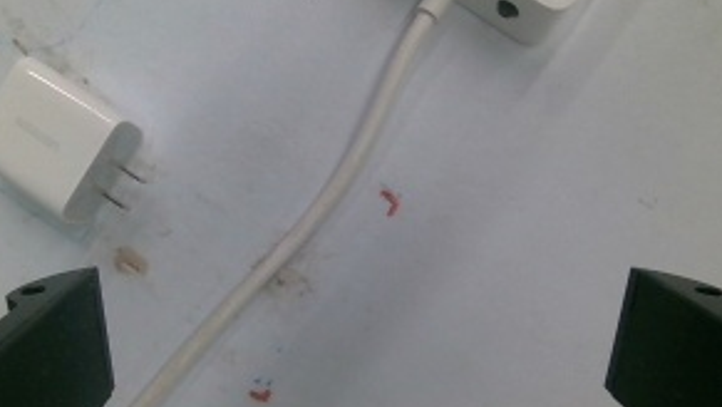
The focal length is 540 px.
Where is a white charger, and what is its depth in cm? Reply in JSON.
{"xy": [55, 155], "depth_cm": 20.4}
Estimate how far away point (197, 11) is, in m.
0.227
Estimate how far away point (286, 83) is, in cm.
22.4
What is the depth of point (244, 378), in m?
0.228
